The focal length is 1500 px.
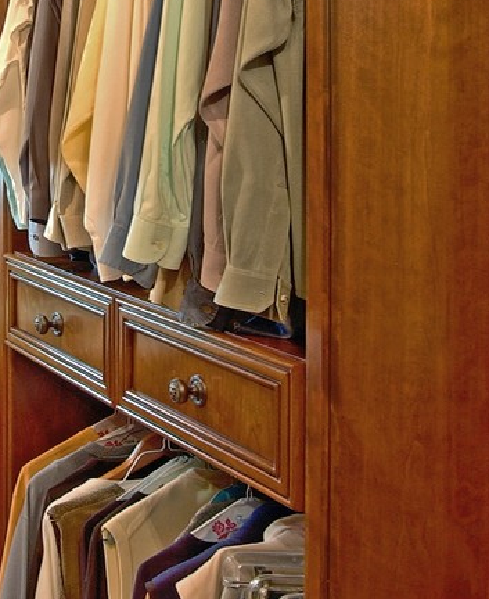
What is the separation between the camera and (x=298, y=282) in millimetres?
1981

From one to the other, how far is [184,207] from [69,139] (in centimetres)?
42

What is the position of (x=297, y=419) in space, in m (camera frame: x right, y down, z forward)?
(0.07, 0.15, 1.92)

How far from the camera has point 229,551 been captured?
83.8 inches

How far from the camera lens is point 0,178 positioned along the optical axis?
3153 mm

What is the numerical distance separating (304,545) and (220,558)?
0.43ft

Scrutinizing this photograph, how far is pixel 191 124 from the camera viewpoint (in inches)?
84.4

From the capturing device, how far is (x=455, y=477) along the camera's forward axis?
1.88 metres

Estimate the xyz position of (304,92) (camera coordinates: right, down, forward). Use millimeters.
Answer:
(77, -267, 1941)

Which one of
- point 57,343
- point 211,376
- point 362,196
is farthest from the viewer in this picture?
point 57,343

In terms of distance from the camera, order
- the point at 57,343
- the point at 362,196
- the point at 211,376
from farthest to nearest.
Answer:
the point at 57,343 > the point at 211,376 > the point at 362,196

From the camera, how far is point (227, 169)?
196cm

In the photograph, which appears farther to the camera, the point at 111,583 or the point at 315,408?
the point at 111,583

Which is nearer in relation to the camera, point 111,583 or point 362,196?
point 362,196

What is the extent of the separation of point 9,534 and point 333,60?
5.28ft

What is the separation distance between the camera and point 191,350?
7.30 ft

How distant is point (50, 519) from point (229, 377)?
72 cm

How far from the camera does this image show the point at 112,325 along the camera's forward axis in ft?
8.42

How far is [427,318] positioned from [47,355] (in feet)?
4.11

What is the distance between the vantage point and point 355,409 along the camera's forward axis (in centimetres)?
184

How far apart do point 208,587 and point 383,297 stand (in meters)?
0.54

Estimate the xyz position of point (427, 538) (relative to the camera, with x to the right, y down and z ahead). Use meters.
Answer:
(0.23, 0.30, 1.88)

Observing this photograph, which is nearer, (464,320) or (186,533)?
(464,320)
